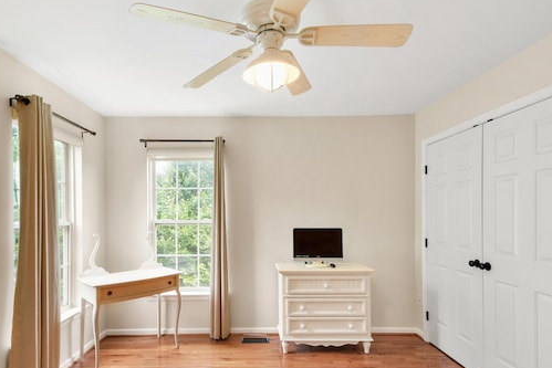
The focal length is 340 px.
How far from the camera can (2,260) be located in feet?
7.07

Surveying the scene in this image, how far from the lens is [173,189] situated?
158 inches

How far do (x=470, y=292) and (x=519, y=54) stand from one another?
6.25 feet

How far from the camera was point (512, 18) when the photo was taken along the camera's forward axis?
84.8 inches

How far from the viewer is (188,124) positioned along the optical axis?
4020mm

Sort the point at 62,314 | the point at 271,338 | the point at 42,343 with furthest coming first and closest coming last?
the point at 271,338
the point at 62,314
the point at 42,343

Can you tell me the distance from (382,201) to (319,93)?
1551 mm

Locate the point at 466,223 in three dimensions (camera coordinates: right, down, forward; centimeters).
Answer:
(168, 36, 316)

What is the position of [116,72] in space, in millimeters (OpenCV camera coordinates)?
(-1279, -888, 2716)

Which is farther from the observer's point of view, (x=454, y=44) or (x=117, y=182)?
(x=117, y=182)

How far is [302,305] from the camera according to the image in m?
3.41

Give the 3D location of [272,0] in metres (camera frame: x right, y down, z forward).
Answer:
(-0.02, -0.83, 1.62)

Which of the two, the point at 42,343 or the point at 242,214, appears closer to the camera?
the point at 42,343

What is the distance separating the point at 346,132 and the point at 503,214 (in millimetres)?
1882

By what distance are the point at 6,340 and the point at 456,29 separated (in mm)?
3548

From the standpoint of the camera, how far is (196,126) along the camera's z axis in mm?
4028

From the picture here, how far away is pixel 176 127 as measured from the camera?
13.2ft

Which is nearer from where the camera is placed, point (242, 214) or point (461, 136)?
point (461, 136)

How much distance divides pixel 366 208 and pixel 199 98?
2240 millimetres

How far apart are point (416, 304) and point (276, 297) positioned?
5.30 ft

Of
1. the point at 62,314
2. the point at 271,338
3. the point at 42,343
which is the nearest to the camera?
the point at 42,343

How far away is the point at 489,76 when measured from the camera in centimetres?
292

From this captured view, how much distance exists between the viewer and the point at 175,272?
3.36 m
